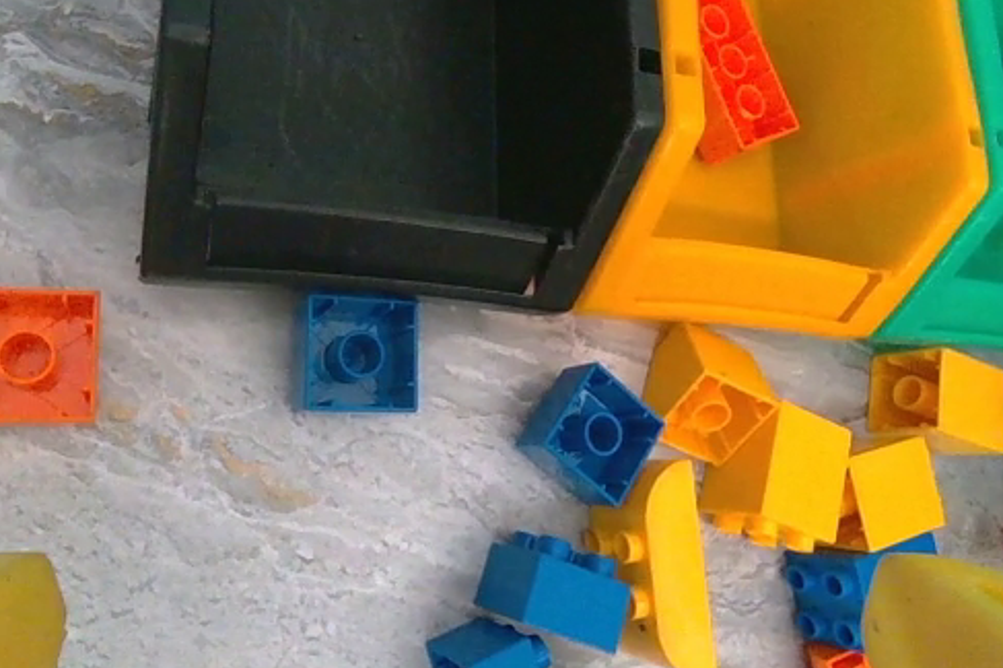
Input: Locate the small blue brick at (355, 347) first; is the blue lego at (590, 433) on its left or right side in the image?
Output: right
Input: Is the blue lego at (590, 433) under 6 cm wide? (yes/no)
Output: yes
